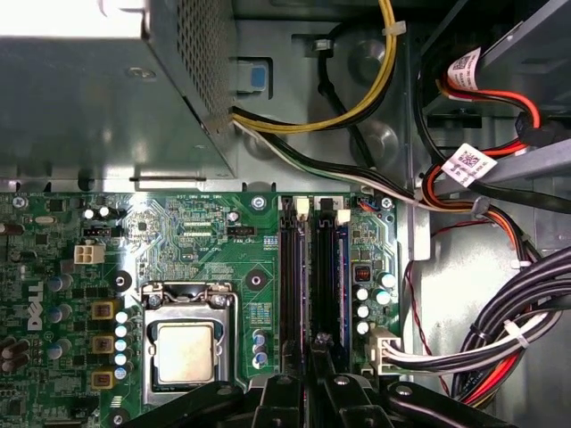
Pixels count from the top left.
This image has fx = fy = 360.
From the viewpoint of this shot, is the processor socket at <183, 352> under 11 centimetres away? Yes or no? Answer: no
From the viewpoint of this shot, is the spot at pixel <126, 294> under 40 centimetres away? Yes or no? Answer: yes
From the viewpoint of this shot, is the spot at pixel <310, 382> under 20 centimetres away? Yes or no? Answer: yes
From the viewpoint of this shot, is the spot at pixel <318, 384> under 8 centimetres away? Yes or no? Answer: no
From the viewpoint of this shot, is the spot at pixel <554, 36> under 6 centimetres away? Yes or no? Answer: no
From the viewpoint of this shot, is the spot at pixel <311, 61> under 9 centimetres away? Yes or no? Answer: no
